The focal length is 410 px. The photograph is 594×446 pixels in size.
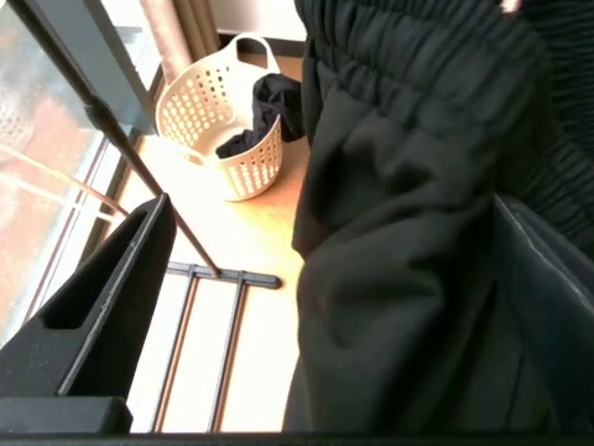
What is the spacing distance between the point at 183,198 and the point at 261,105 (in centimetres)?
49.9

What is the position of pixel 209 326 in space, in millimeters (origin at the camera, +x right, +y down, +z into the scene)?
(-280, 331, 1287)

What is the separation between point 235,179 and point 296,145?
36.6 cm

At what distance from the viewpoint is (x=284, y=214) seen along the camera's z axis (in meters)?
1.43

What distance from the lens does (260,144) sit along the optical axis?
3.816ft

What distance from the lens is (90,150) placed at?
1366mm

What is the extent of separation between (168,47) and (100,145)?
42.3 centimetres

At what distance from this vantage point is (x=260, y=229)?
1.42 m

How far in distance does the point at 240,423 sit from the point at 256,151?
0.79 metres

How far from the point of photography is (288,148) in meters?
1.55

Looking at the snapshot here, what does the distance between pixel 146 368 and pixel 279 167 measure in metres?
0.78

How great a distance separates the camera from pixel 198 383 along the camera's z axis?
3.998 ft

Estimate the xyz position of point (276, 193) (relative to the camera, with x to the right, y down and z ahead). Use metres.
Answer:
(-0.075, -0.107, 1.471)

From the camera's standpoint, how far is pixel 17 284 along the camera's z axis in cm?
118.1

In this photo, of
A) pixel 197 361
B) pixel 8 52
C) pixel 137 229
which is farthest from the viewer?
pixel 197 361

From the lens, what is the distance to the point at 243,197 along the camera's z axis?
1.42 m

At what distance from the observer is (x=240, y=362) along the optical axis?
1230 mm

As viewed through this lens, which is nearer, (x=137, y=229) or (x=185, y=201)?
(x=137, y=229)

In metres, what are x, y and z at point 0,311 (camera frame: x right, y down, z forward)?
(-0.848, 0.253, 1.136)

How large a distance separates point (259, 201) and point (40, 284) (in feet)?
2.47

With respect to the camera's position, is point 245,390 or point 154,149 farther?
point 154,149

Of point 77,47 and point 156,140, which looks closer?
point 77,47

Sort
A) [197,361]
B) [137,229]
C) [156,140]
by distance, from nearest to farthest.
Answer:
[137,229] → [197,361] → [156,140]
